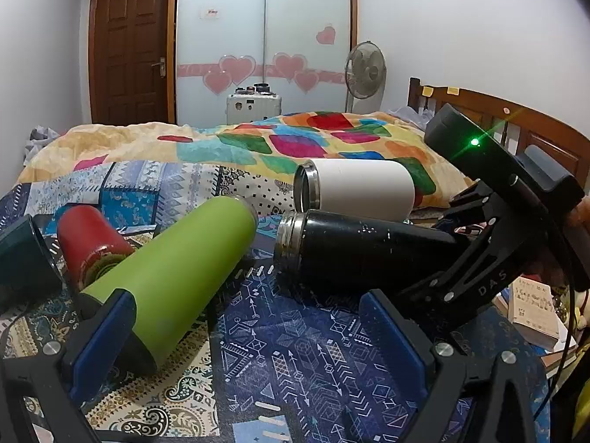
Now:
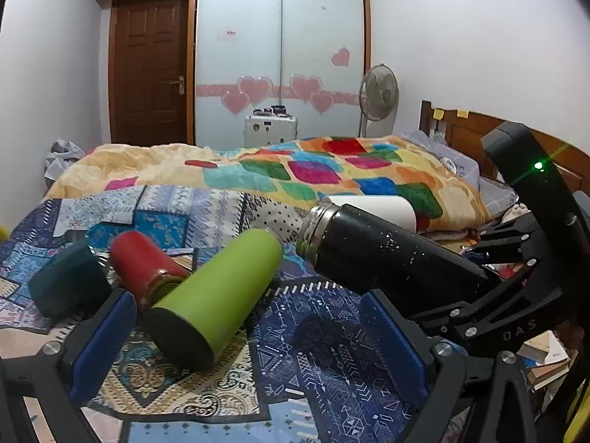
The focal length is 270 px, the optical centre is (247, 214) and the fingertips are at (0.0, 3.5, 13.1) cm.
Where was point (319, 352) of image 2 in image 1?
[301, 351]
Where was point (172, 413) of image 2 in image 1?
[108, 429]
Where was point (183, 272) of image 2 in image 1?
[130, 249]
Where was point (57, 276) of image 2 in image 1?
out of view
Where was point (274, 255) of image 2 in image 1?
[244, 227]
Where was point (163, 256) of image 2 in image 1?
[112, 233]
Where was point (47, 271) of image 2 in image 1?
out of view
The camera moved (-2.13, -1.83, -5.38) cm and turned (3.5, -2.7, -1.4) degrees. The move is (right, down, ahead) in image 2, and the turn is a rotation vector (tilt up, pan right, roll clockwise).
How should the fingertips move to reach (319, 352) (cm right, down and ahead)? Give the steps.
In image 1: (301, 351)
Lens distortion: too large to triangulate
Depth by eye ≈ 20.8 cm
Right of the camera ≈ 6.3 cm
Down from the camera ≈ 12.1 cm
Offset = (right, down, depth) − fingertips = (6.3, 12.1, 20.8) − (0.0, 3.5, 13.1) = (6.3, 8.6, 7.7) cm
Is that point where the fingertips would close? no
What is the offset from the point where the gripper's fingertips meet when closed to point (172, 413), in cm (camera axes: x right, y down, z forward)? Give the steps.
In image 1: (108, 429)
Lens distortion: too large to triangulate
Depth by eye ≈ 14.7 cm
Right of the camera ≈ -5.3 cm
Down from the camera ≈ 14.1 cm
Offset = (right, down, depth) − fingertips = (-5.3, 14.1, 14.7) − (0.0, 3.5, 13.1) = (-5.3, 10.6, 1.6) cm
Is that point where the fingertips would close? no
